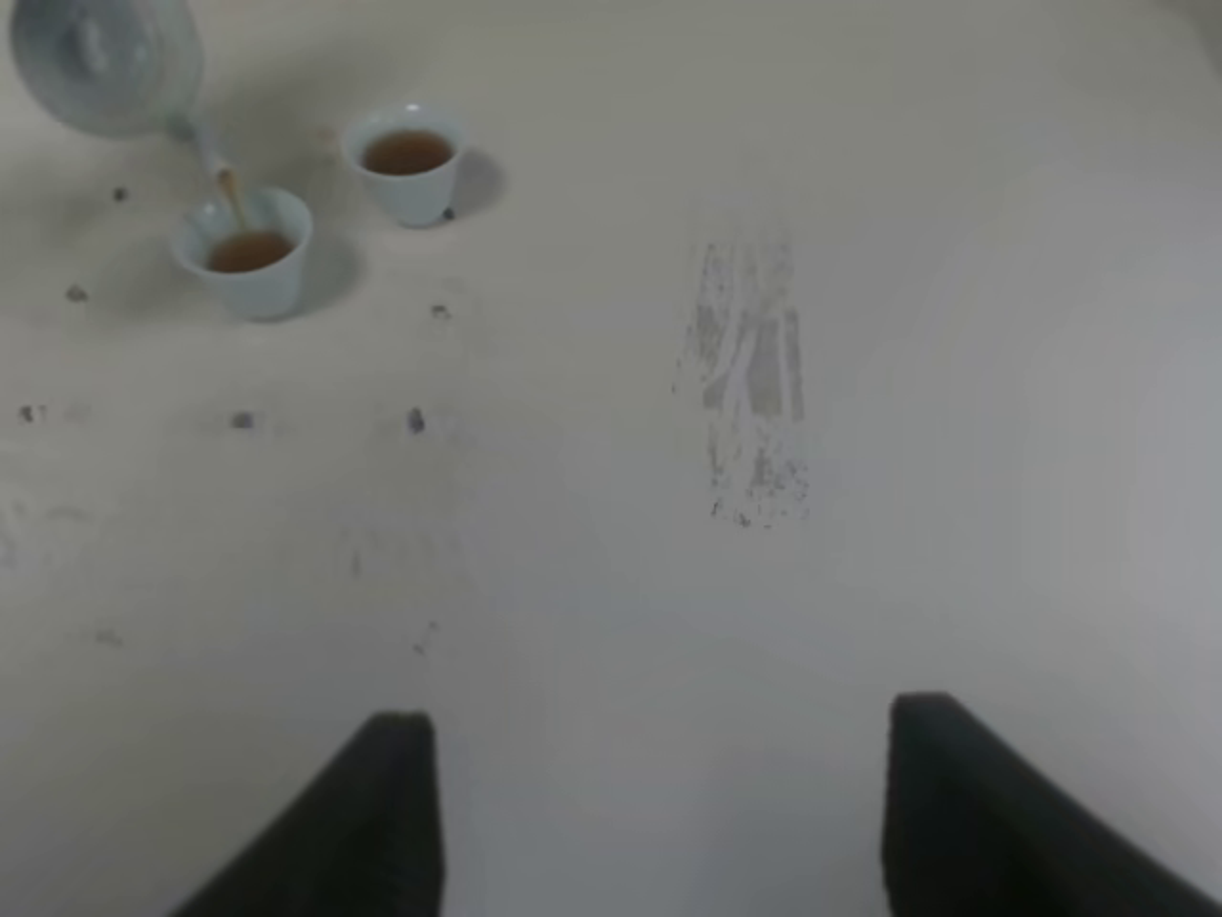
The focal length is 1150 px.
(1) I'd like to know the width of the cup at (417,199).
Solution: Approx. 5.1 cm
